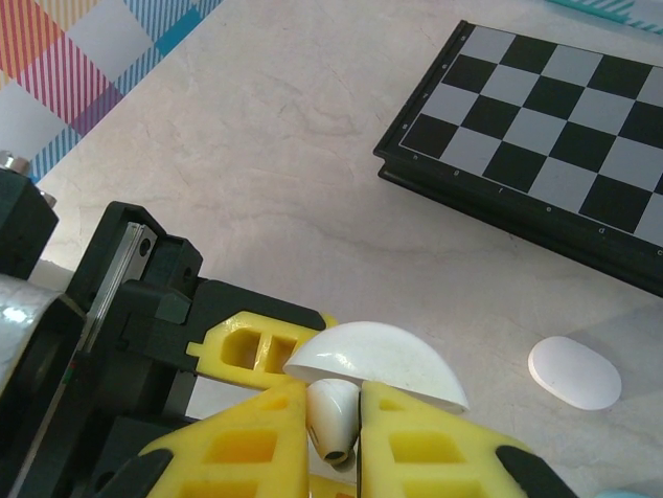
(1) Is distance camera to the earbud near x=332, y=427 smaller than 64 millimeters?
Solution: no
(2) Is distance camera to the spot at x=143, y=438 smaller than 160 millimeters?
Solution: yes
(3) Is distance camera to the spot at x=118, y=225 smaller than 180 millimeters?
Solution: yes
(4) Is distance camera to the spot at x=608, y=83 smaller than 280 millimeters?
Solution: no
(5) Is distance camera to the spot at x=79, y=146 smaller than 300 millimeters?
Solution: no
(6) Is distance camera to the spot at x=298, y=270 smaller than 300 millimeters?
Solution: no
